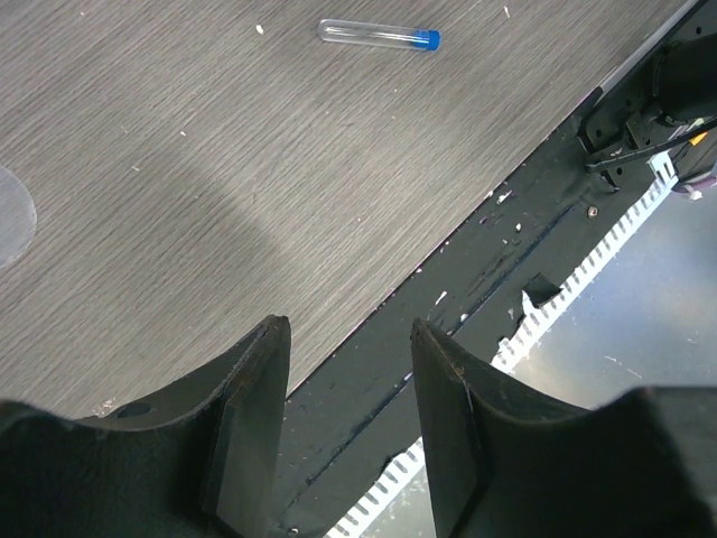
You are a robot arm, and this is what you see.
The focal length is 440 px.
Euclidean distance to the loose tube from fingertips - 0.228 m
